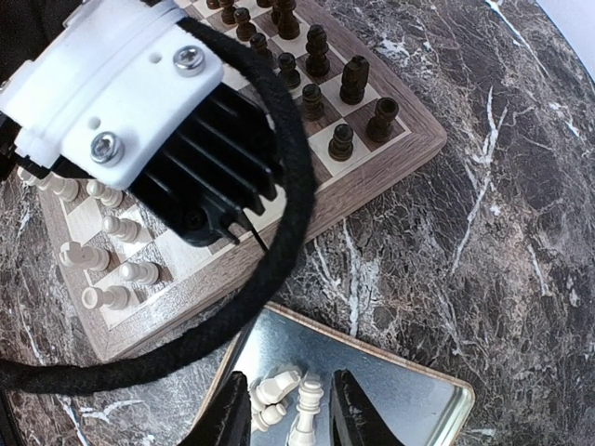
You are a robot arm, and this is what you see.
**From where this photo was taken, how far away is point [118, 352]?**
182 millimetres

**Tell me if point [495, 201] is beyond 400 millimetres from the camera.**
No

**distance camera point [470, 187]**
210 millimetres

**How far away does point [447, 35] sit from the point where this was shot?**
239 millimetres

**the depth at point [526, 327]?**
186 millimetres

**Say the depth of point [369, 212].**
213 millimetres

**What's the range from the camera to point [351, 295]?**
203 millimetres

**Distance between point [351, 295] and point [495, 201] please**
131 millimetres

